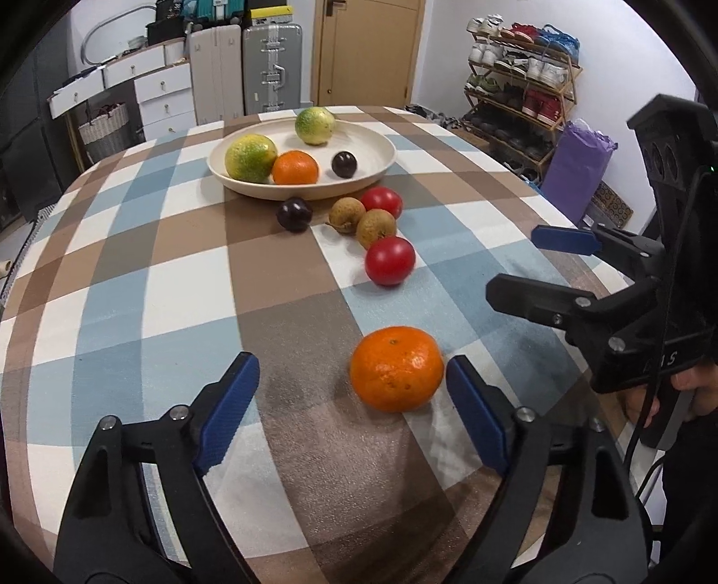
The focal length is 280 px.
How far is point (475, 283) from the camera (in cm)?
18.5
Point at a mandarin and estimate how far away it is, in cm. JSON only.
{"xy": [396, 369], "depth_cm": 10.4}
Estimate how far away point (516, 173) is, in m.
1.267
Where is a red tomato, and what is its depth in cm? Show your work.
Pixel: (389, 261)
Endpoints: (373, 282), (405, 239)
Span in pixels = √((405 − 373)² + (282 − 239)²) = 54 px
True span ≈ 3.2 cm
Distance from the camera = focal length × true span ÷ span in pixels = 280 × 3.2 ÷ 54 = 16.6 cm
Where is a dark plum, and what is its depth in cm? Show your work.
Pixel: (294, 214)
Endpoints: (283, 201), (305, 229)
Span in pixels = √((305 − 283)² + (229 − 201)²) = 36 px
True span ≈ 2.6 cm
Distance from the camera = focal length × true span ÷ span in pixels = 280 × 2.6 ÷ 36 = 20.2 cm
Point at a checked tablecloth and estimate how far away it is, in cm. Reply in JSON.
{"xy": [180, 279], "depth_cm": 16.5}
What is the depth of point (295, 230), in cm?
20.2
